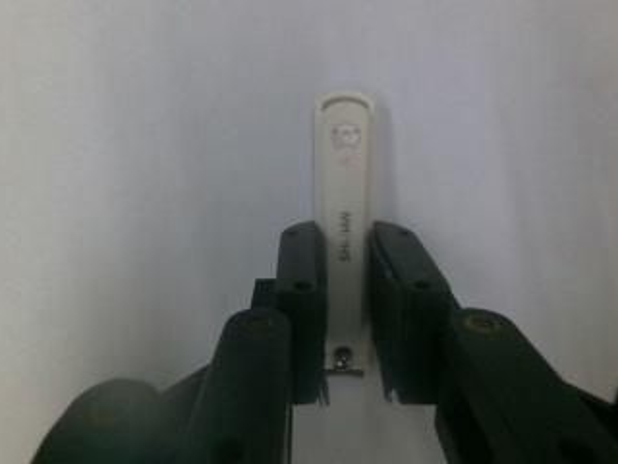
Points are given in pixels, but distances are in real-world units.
[INFO] spatial distance the spot at (360, 312) to the spot at (221, 43): 8.2cm
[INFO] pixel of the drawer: not visible
